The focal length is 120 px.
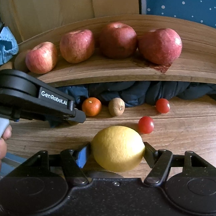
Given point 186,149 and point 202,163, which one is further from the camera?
point 186,149

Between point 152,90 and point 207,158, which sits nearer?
point 207,158

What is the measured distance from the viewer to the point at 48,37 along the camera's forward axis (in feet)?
0.73

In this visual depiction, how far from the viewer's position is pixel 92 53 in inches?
7.96

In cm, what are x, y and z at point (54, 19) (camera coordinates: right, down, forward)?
(-12.5, -20.4, 21.1)

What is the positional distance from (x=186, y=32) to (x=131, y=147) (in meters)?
0.25

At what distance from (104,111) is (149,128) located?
87 millimetres

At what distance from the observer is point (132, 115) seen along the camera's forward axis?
0.20 meters

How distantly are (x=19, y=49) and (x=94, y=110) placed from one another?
10.28 inches

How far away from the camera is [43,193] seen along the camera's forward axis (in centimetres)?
4.1

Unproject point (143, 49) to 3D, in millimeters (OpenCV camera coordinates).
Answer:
(51, -89, 166)

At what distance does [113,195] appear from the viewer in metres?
0.04

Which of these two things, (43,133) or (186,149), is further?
(43,133)

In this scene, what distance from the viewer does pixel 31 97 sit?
0.07m

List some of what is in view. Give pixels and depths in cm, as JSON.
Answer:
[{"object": "yellow lemon", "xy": [117, 148], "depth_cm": 10.7}]

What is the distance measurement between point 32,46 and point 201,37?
0.39m

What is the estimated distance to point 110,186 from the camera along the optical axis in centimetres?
5.0

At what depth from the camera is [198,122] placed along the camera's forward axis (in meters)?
0.17
